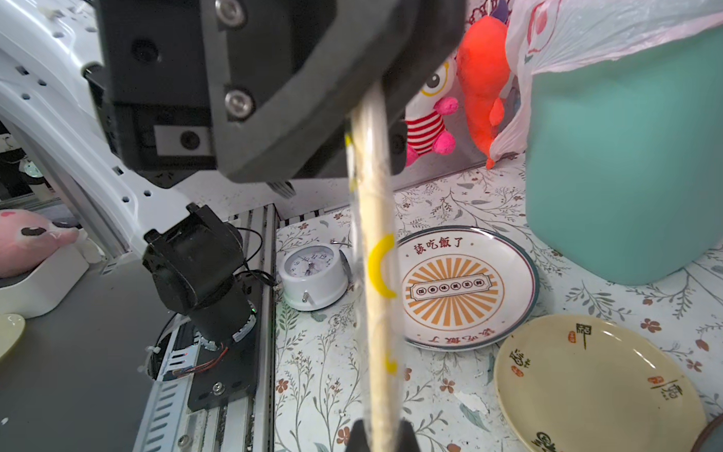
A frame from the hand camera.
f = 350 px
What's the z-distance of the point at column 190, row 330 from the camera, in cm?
Around 46.9cm.
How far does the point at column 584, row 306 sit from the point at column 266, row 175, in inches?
roughly 15.1in
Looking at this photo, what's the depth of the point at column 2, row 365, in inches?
The point at column 2, row 365 sits about 19.5in away.
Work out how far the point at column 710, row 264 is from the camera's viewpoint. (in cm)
Somewhere near 36.3cm.
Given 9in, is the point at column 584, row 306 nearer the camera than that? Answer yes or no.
No.
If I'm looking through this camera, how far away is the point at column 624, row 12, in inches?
9.8in or so.
